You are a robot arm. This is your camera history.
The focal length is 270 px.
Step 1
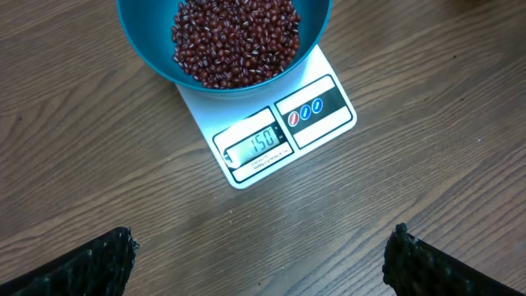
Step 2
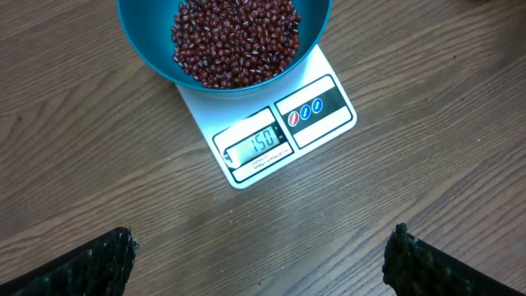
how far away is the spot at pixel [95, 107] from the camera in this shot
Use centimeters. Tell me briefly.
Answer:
About 29.8 cm.
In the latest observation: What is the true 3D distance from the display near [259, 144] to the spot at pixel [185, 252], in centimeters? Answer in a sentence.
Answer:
The distance is about 13.8 cm.
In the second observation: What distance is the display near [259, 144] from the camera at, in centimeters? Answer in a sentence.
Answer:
The depth is 27.6 cm.
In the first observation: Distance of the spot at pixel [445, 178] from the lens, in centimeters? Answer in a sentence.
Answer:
The camera is 29.1 cm from the spot at pixel [445, 178].
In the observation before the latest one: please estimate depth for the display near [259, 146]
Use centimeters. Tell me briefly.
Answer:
Maybe 27.6 cm.
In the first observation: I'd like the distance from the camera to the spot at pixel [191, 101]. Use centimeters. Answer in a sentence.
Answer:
It's 27.7 cm away.
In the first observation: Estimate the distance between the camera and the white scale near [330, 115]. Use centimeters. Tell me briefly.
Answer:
Roughly 28.1 cm.
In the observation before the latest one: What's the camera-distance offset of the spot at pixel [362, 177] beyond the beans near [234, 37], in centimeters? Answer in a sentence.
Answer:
I'd say 4.1 cm.
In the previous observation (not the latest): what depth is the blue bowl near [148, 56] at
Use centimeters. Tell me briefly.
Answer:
Roughly 20.4 cm from the viewpoint.
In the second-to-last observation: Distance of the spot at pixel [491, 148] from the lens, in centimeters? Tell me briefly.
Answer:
Depth: 29.6 cm.
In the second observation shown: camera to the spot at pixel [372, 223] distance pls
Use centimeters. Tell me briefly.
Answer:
Roughly 28.5 cm from the viewpoint.
